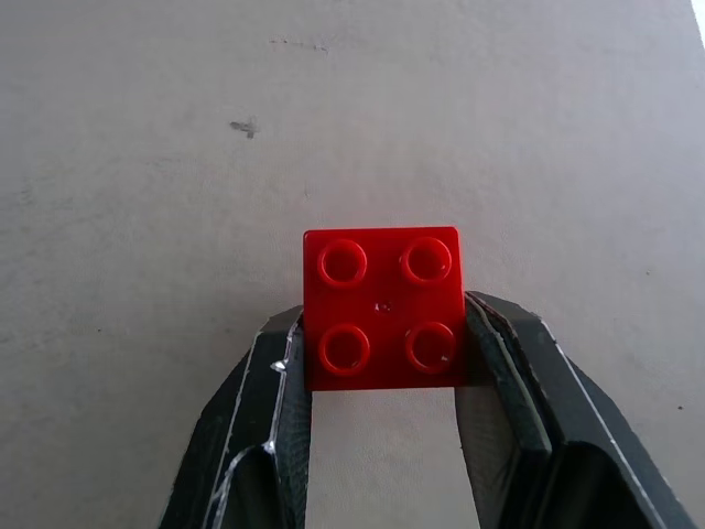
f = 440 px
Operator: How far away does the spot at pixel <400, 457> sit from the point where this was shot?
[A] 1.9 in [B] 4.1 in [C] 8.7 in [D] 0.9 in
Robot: B
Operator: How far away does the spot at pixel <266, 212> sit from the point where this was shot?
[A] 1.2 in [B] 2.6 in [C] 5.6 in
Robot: C
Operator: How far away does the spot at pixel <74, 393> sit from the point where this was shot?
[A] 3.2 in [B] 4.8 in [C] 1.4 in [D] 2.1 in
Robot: B
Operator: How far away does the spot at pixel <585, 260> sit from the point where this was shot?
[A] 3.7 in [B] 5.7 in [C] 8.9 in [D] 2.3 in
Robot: B
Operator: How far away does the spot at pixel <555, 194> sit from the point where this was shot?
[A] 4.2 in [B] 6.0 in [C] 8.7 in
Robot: B
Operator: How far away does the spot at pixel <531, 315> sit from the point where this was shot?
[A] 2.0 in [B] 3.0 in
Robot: B
